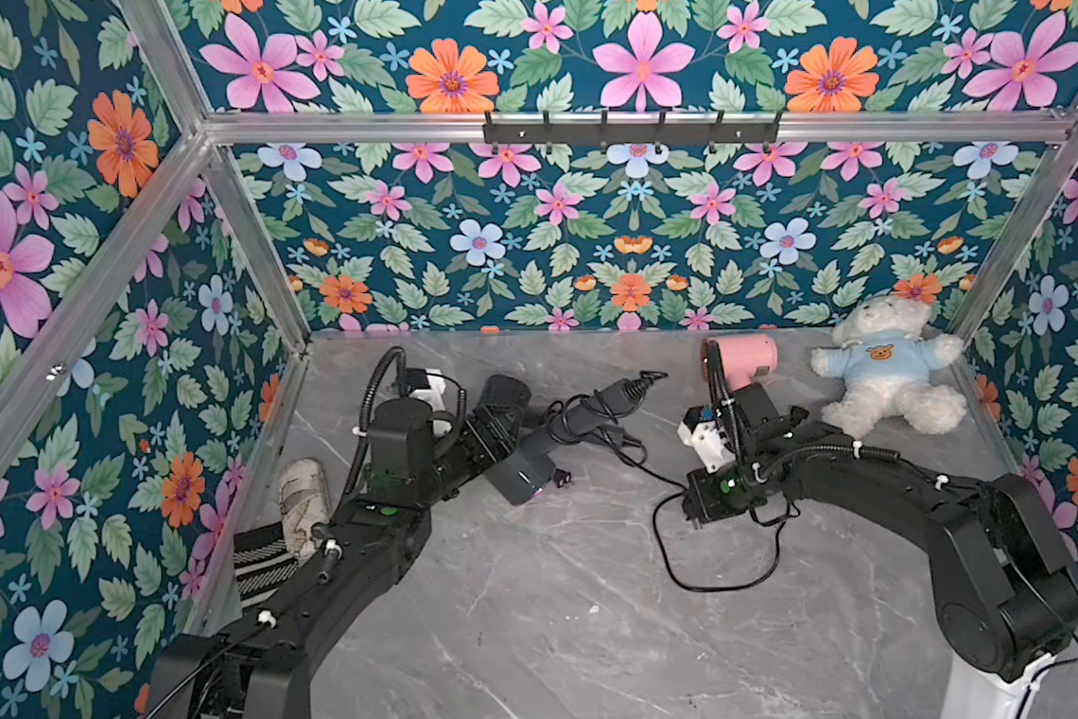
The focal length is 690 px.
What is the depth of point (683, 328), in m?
1.26
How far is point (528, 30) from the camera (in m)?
0.86
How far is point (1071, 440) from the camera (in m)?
1.00
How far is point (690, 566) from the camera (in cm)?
96.0
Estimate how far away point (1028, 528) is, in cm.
52.4
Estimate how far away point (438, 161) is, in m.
1.01
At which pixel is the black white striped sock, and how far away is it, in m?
(252, 547), 0.962 m
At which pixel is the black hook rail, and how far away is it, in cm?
(547, 133), 93.4 cm
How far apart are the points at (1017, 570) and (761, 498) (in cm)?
30.8
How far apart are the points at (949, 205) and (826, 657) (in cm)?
70.2
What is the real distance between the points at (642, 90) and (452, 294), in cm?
47.2
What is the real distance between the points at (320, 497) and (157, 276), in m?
0.36
